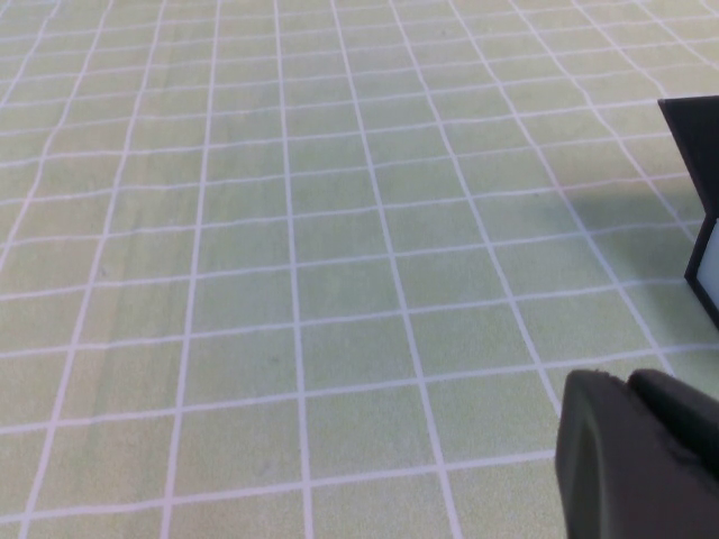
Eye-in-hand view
Please report the distance between the lens and pixel x=388, y=492. Roughly is fine. 235 mm or so.
Judge whether pixel x=78, y=87 lies more than 300 mm away from the camera. Return a boolean. True
How far off is pixel x=555, y=237 from pixel x=258, y=274? Roughly is fine. Roughly 144 mm in a straight line.
Tell me how far into the scene pixel x=555, y=237 sits, measured from the camera. Roughly is fine. Roughly 329 mm from the viewpoint.
I want to know how far pixel x=258, y=274 is from the camera. Roughly is fine. It's 323 mm away.
How far is pixel x=85, y=209 away from pixel x=519, y=157? Roughly is fine. I'd say 239 mm.
camera to pixel x=274, y=168 distance pls
Roughly is fine. 388 mm, roughly.
How far off is pixel x=85, y=209 from whoever took this picture? Roughly is fine. 367 mm from the camera.
